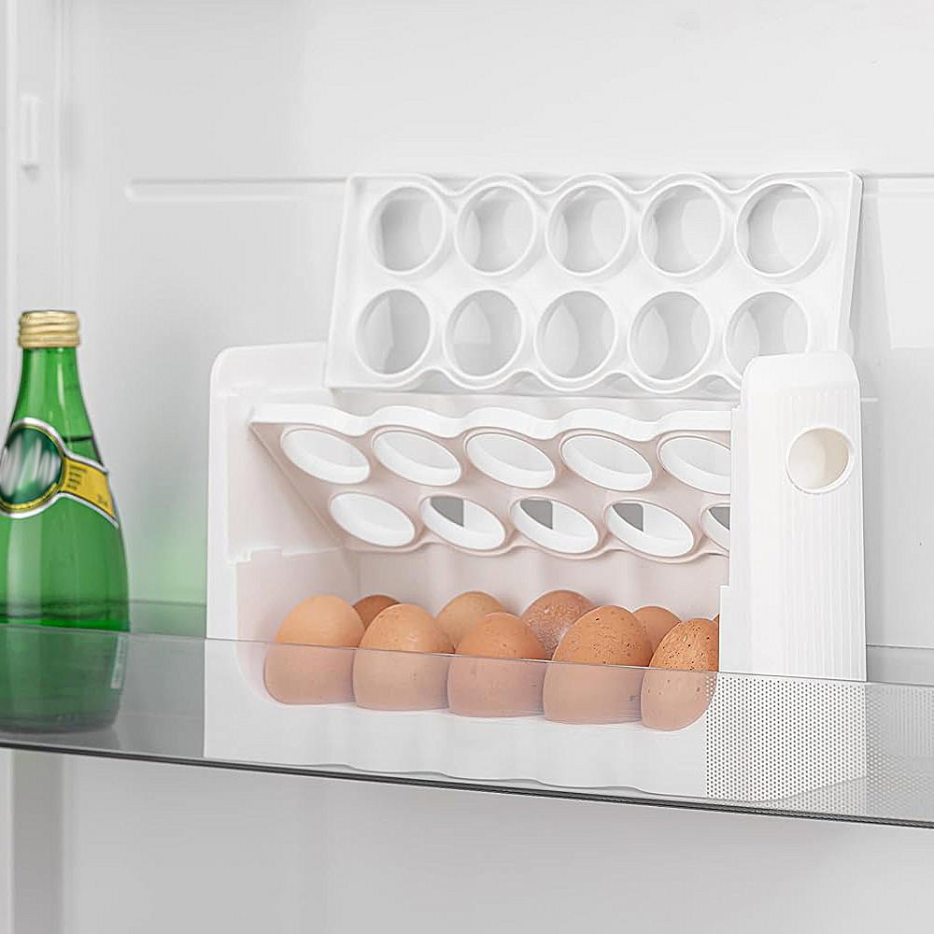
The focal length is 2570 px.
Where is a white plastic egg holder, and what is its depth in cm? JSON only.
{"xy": [551, 524], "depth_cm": 118.0}
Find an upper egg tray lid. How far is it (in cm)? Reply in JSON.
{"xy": [587, 280], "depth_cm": 115.0}
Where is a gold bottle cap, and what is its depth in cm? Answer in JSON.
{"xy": [49, 330], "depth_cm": 117.9}
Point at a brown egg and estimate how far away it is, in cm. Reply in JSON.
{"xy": [598, 670], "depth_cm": 102.4}
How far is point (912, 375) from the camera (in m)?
1.11
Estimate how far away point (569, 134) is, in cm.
118.0
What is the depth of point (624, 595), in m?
1.16
